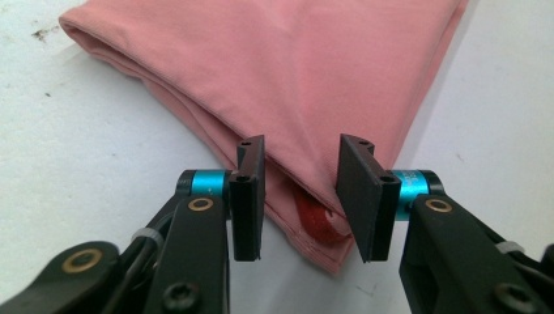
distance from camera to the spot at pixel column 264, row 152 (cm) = 9.5
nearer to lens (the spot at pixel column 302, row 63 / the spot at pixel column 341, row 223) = spot at pixel column 341, row 223
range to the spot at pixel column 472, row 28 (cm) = 17.6
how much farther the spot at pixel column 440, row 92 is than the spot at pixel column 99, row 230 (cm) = 4.4
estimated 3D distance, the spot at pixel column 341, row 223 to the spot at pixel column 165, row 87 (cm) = 8.7
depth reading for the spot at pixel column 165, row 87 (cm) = 11.6
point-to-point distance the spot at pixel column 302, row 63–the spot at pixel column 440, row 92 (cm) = 7.7
